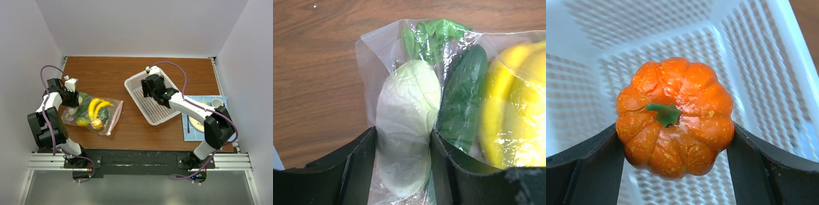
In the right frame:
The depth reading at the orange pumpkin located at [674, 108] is 4 in.
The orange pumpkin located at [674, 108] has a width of 3 in.
